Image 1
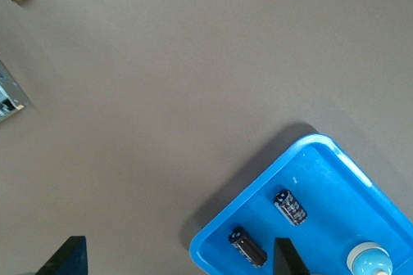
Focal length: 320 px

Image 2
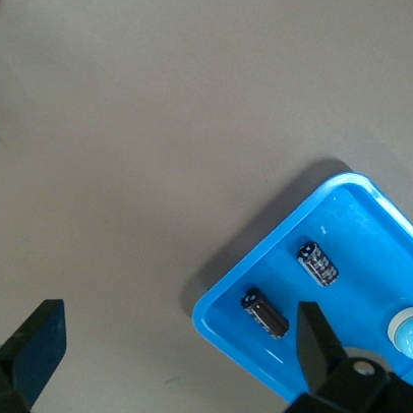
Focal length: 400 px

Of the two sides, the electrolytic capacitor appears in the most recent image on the right.
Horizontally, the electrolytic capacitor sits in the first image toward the right.
